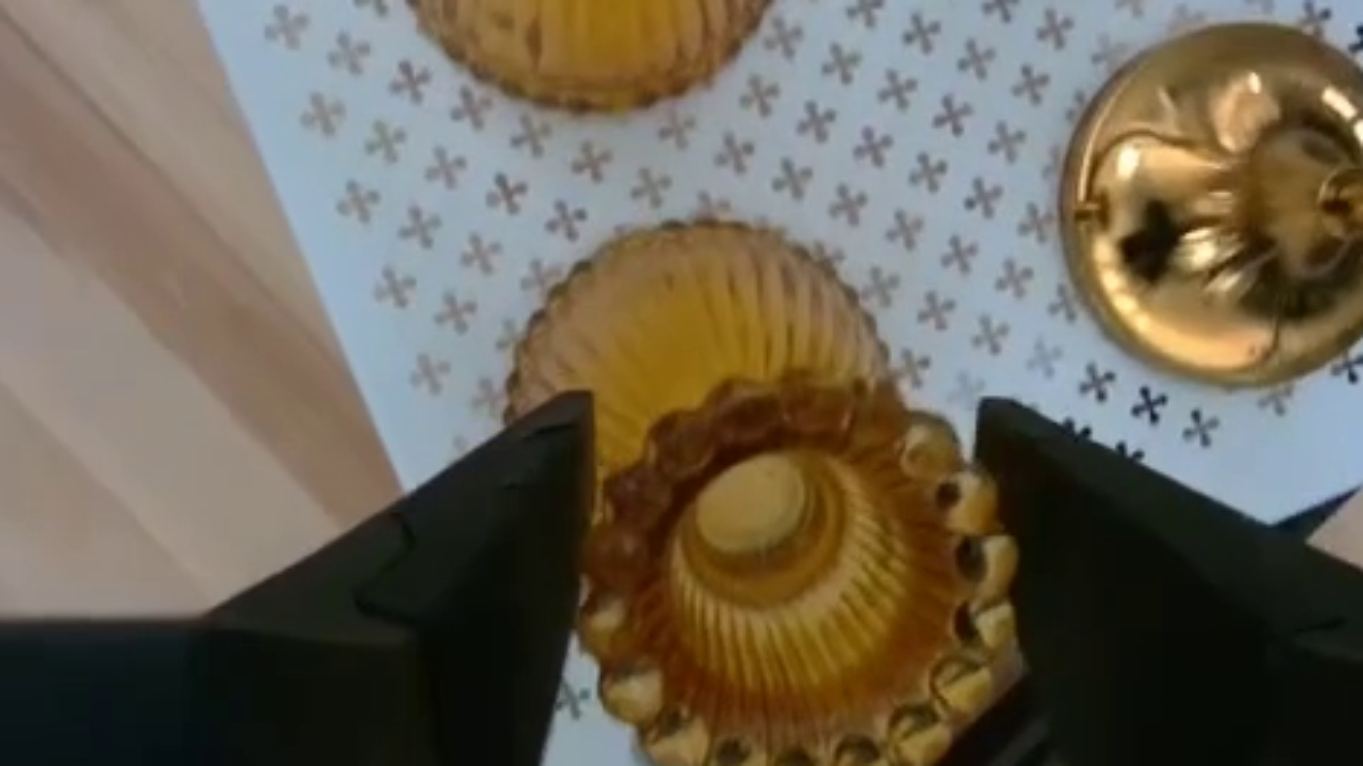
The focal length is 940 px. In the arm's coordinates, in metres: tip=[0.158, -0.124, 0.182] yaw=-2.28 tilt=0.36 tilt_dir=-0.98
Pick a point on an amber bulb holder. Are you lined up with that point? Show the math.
Amber bulb holder: pixel (741, 516)
Spot straight below the gripper: (787, 429)
Offset right in the image ≈ -0.005 m
Offset up in the image ≈ -0.011 m
Image right, in the arm's axes = (cos(yaw), sin(yaw)) = (cos(-2.28), sin(-2.28)) = (-0.651, -0.759)
Image up, in the arm's axes = (-sin(yaw), cos(yaw)) = (0.759, -0.651)
Move = offset right × image right + offset up × image up = -0.005 × (-0.651, -0.759) + (-0.011) × (0.759, -0.651) = (-0.005, 0.011) m
New position = tip + move = (0.158, -0.124) + (-0.005, 0.011) = (0.153, -0.113) m
Length of the move = √((-0.005)² + 0.011²) = 0.012 m
Lined up (within 0.02 m)? 0.012 < 0.02, so yes
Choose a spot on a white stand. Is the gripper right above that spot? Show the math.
White stand: pixel (348, 182)
Spot straight below the gripper: (787, 429)
Offset right in the image ≈ -0.065 m
Offset up in the image ≈ 0.033 m
Image right, in the arm's axes = (cos(yaw), sin(yaw)) = (cos(-2.28), sin(-2.28)) = (-0.651, -0.759)
Image up, in the arm's axes = (-sin(yaw), cos(yaw)) = (0.759, -0.651)
Move = offset right × image right + offset up × image up = -0.065 × (-0.651, -0.759) + 0.033 × (0.759, -0.651) = (0.067, 0.028) m
New position = tip + move = (0.158, -0.124) + (0.067, 0.028) = (0.225, -0.096) m
Length of the move = √(0.067² + 0.028²) = 0.073 m
Lined up (within 0.02 m)? 0.073 ≥ 0.02, so no
